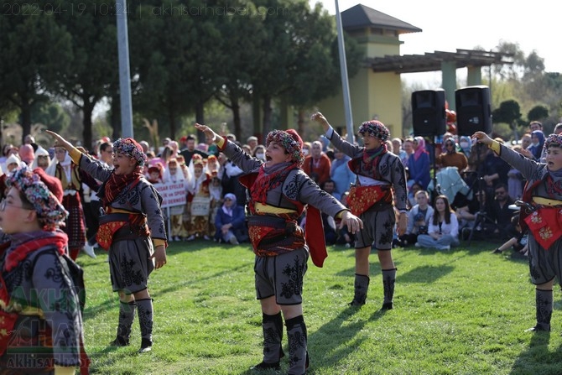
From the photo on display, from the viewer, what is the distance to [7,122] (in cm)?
3397

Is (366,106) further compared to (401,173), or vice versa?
(366,106)

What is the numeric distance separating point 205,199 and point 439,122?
194 inches

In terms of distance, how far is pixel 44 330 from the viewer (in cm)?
389

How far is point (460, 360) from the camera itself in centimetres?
594

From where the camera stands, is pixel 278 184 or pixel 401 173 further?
pixel 401 173

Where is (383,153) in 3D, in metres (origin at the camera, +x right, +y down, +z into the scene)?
(1.08, -0.35, 7.61)

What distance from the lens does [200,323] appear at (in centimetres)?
759

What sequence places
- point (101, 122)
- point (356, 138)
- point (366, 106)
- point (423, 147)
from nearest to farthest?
1. point (423, 147)
2. point (356, 138)
3. point (366, 106)
4. point (101, 122)

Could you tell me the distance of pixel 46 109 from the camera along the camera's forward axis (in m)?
50.6

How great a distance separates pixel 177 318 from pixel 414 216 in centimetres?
640

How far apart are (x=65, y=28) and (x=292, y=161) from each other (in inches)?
872

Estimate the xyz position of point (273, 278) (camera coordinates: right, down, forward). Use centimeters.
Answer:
(-6, 69, 550)

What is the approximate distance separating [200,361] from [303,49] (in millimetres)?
28580

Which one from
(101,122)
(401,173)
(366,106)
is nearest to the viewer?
(401,173)

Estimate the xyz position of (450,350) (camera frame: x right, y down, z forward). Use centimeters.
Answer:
(145, 140, 621)

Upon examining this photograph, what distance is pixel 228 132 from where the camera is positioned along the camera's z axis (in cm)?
4938

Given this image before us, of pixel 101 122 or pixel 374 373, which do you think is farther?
pixel 101 122

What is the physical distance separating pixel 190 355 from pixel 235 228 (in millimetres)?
7812

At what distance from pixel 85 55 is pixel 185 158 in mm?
11768

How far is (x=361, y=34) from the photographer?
3609 cm

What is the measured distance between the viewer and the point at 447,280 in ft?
31.4

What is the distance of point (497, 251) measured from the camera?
11.7 metres
